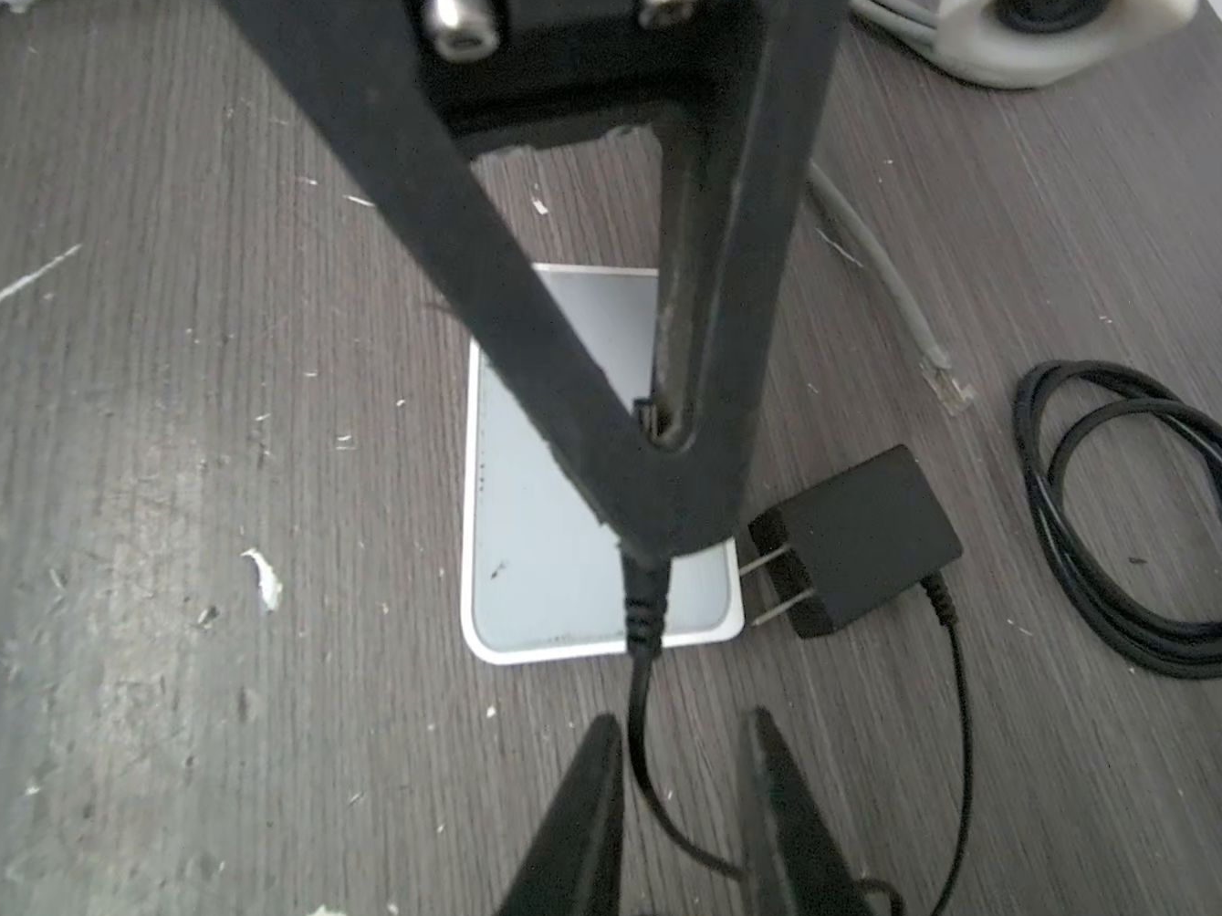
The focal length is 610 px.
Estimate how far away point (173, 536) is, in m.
0.16
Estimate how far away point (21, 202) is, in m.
0.18
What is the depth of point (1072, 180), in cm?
30.1
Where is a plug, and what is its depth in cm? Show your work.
Location: (862, 535)
Edge pixels: (776, 604), (948, 521)
Apparent span = √((948 − 776)² + (604 − 521)²) = 191 px
Actual span ≈ 5.5 cm
Distance = focal length × actual span / apparent span = 610 × 5.5 / 191 = 17.6 cm
